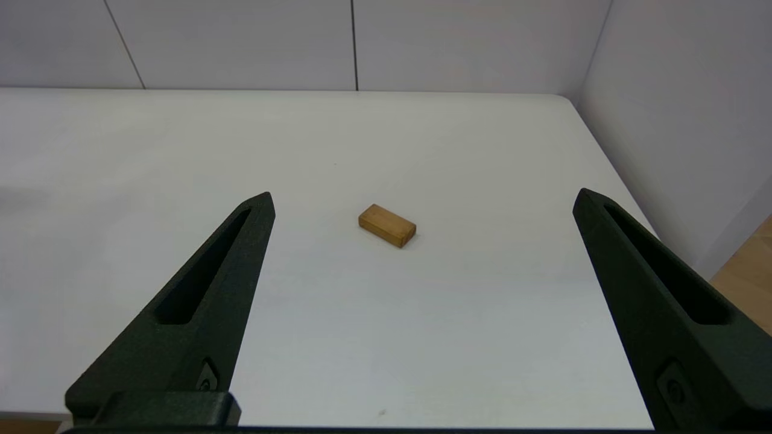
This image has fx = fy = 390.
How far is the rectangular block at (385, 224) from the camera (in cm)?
42.5
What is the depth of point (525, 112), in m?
0.618
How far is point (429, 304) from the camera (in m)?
0.340
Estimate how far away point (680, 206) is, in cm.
40.1
